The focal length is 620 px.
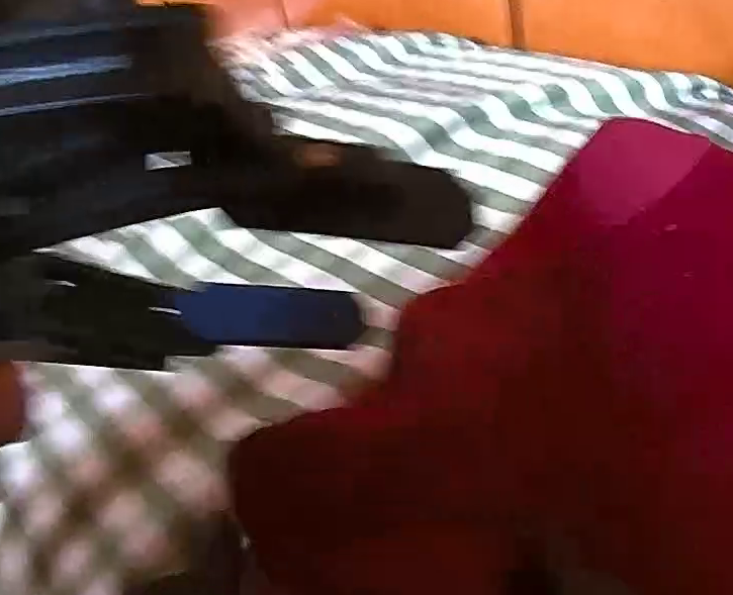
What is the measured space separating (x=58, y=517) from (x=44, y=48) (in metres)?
0.204

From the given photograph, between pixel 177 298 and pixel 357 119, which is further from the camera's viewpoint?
pixel 357 119

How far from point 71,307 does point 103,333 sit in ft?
0.043

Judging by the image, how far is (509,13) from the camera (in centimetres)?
56.0

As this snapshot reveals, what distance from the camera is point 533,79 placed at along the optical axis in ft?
1.512

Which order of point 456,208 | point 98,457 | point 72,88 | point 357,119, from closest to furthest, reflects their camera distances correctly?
point 72,88 → point 456,208 → point 98,457 → point 357,119

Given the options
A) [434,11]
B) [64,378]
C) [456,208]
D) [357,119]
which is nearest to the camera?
[456,208]

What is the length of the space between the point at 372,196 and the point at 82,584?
180 millimetres

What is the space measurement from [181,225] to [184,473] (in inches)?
7.69

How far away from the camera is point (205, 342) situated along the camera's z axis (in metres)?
0.181

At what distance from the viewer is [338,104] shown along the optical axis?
471 millimetres

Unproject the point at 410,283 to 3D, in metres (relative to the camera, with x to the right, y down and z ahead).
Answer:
(0.021, -0.007, 0.294)

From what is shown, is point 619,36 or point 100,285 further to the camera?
point 619,36

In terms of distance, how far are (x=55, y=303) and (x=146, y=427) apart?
0.109 meters

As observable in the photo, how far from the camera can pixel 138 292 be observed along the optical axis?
0.580ft

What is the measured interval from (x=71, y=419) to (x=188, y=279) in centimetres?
10.4

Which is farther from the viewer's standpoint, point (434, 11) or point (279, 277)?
point (434, 11)

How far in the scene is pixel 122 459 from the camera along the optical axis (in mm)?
239

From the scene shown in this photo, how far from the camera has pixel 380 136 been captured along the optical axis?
381 mm

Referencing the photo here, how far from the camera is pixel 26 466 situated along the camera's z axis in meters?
0.245

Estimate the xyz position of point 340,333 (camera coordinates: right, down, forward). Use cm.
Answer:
(-0.8, 1.1, 19.3)

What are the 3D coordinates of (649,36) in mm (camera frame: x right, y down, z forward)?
(236, -228, 460)

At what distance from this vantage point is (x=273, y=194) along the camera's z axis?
11.4 cm
